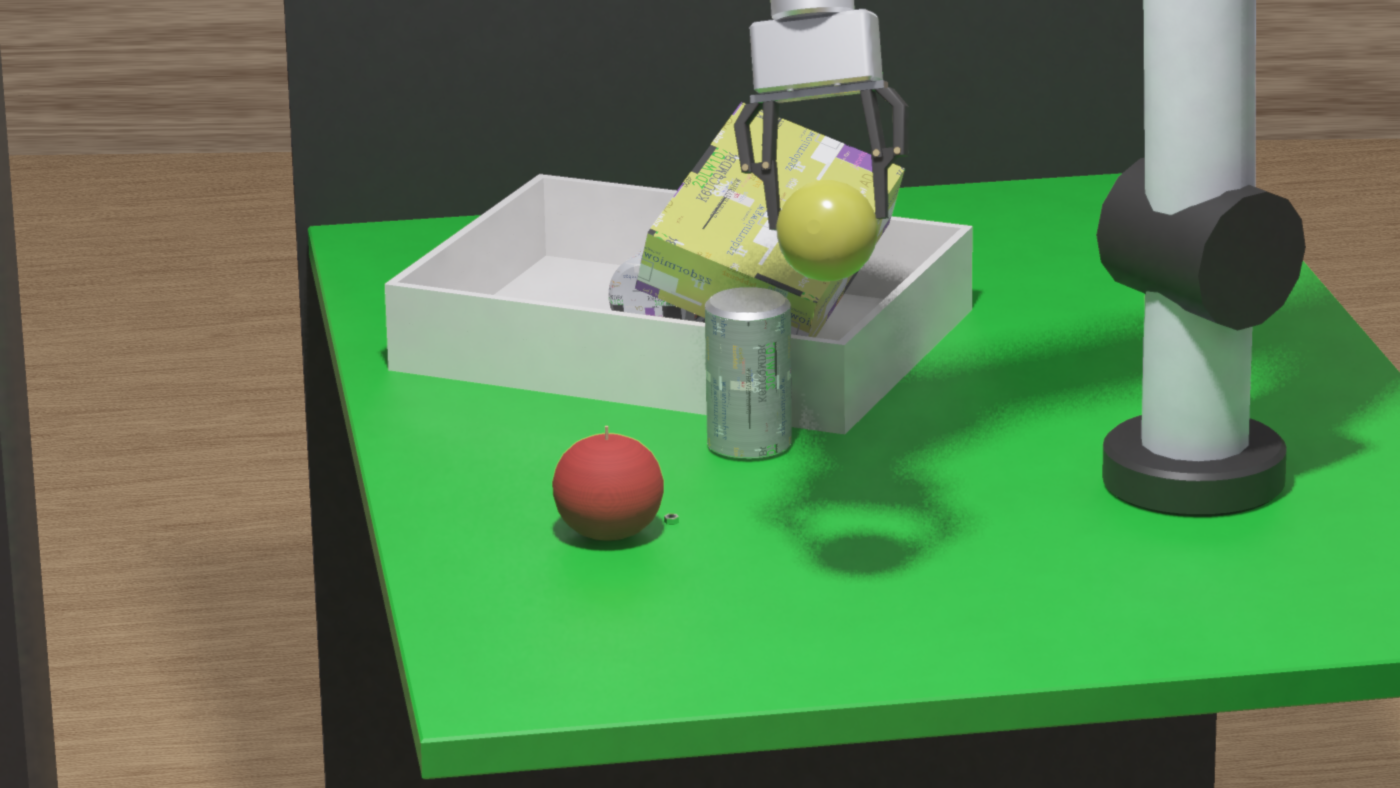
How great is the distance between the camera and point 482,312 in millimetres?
3447

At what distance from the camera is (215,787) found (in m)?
4.787

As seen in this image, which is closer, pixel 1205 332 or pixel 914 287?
pixel 1205 332

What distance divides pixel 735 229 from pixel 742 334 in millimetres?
156

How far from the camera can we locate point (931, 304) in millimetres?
3511

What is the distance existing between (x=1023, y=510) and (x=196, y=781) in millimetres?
1821

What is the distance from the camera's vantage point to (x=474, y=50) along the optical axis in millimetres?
3805

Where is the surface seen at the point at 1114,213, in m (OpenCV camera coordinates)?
(0.308, -0.134, 3.179)

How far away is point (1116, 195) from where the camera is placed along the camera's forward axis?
318.4 centimetres

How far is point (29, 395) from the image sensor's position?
592.4 cm

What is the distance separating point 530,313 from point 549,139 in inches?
17.62

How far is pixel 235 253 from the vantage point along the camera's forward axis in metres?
6.462

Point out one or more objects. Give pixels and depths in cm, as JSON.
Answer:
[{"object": "can", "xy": [748, 373], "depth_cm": 327.5}]

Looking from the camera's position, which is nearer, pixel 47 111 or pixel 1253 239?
pixel 1253 239

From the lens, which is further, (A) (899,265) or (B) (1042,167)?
(B) (1042,167)

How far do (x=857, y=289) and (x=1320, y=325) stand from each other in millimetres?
392

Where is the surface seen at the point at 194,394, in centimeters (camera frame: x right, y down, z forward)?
(-70.0, 0.1, 591.7)

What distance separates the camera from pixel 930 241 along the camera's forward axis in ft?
11.799
